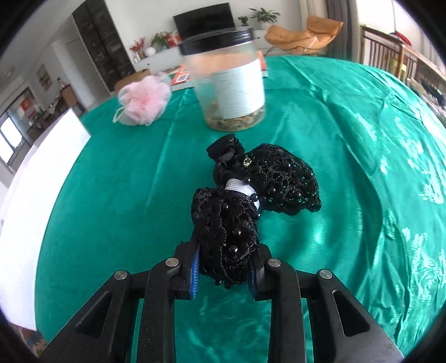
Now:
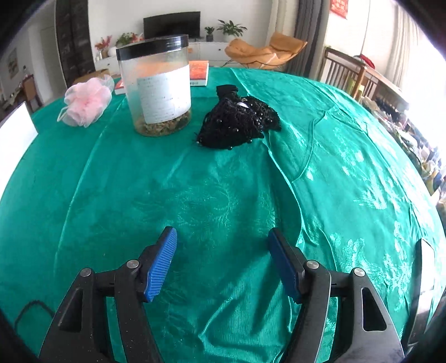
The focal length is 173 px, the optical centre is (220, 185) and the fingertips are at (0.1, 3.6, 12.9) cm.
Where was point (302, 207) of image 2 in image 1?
[381, 202]
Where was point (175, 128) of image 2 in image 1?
[252, 122]
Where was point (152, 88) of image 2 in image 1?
[228, 82]
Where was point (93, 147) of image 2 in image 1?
[163, 144]
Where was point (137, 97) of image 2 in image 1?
[211, 92]
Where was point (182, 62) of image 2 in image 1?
[253, 55]
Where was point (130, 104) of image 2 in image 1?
[201, 99]
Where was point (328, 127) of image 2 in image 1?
[389, 117]
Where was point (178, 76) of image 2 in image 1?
[251, 70]
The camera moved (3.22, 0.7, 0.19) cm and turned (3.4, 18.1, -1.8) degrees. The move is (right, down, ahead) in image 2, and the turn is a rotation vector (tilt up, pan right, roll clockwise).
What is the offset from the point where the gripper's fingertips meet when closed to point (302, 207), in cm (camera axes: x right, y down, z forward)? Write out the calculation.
Match in image 1: (381, 202)
Lens distortion: too large to triangulate
Estimated depth ≈ 14.1 cm
Right of the camera ≈ 7.4 cm
Down from the camera ≈ 2.0 cm
From the fingertips = (right, down, depth) − fingertips = (7.4, 2.0, 14.1) − (0.1, 3.6, 12.9) = (7.3, -1.6, 1.2) cm
Between the fingers? no
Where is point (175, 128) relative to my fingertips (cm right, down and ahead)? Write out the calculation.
Match in image 1: (252, 122)
Lens distortion: too large to triangulate
Estimated depth ≈ 19.6 cm
Right of the camera ≈ -5.5 cm
Down from the camera ≈ -6.9 cm
From the fingertips = (right, down, depth) − fingertips = (-5.5, -6.9, 19.6) − (0.1, 3.6, 12.9) = (-5.6, -10.5, 6.7) cm
Between the fingers? no
